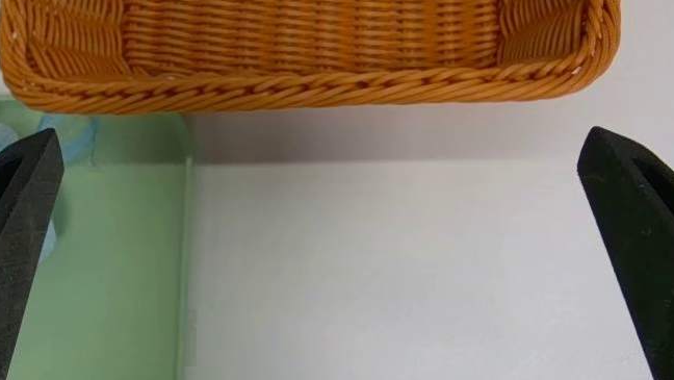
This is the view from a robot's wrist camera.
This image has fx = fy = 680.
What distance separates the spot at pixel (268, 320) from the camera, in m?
approx. 0.378 m
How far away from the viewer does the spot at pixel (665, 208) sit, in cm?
approx. 9.9 cm
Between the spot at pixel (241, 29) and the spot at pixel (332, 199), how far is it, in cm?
approx. 11.7 cm
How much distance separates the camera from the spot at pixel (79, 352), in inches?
approx. 14.8 in
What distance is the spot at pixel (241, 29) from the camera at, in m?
approx. 0.404 m
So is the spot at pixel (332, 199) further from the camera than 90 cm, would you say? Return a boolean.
false
